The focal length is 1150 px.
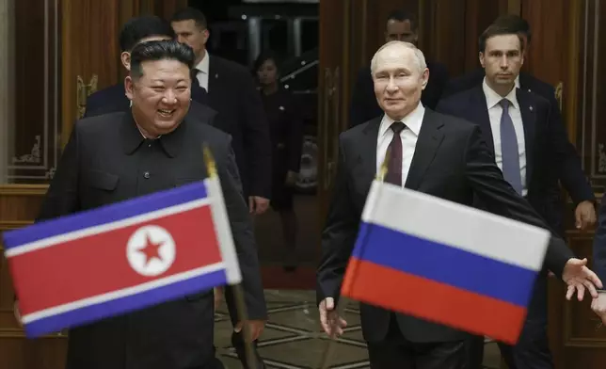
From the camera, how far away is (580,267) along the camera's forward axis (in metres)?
3.32

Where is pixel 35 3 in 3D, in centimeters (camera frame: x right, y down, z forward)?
(-123, -83, 530)

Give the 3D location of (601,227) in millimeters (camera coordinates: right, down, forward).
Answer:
(942, 135, 3637)

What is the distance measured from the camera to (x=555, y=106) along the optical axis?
487cm

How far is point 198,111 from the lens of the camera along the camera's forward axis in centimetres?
420

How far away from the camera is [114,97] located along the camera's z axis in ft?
14.5

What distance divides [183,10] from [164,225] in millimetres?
2769

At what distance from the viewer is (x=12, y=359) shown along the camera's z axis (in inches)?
210

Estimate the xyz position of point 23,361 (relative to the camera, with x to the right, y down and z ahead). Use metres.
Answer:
(-1.29, 0.82, 5.33)

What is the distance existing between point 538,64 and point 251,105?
1385 millimetres

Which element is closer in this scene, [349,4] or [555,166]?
[555,166]

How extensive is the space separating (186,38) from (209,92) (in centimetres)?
31

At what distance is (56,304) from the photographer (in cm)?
285

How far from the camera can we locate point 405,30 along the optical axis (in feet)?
18.6

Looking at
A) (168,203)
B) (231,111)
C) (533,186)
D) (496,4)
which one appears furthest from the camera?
(496,4)

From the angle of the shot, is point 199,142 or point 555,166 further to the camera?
point 555,166

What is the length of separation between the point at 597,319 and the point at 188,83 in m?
2.83

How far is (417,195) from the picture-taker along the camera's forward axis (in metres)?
2.82

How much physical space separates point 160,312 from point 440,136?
40.7 inches

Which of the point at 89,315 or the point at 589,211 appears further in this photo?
the point at 589,211

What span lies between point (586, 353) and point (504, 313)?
2.61m

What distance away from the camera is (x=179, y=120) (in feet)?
10.5

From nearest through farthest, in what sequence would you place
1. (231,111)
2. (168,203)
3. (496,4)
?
(168,203) → (231,111) → (496,4)
